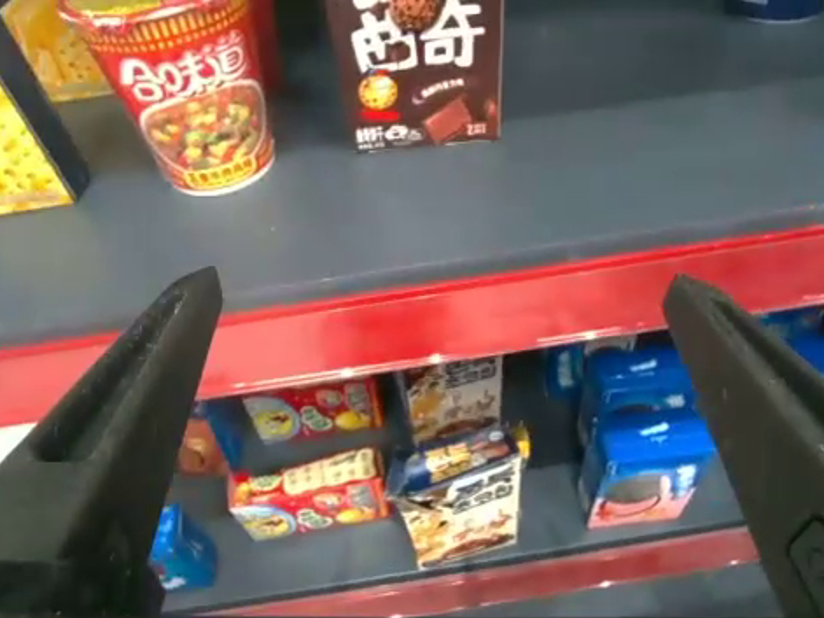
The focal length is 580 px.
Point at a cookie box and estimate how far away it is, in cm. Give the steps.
Position in the image: (415, 70)
Opposite edges: (342, 76), (501, 76)
Size in pixels = 501 - 342 = 159 px
Actual size ≈ 8.8 cm
Distance from the camera = focal length × actual size / size in pixels = 580 × 8.8 / 159 = 32.1 cm
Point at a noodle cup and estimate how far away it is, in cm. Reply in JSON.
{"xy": [193, 93], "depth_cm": 28.1}
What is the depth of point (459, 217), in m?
0.300
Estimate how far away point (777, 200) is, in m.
0.291
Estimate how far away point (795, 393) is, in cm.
8.9
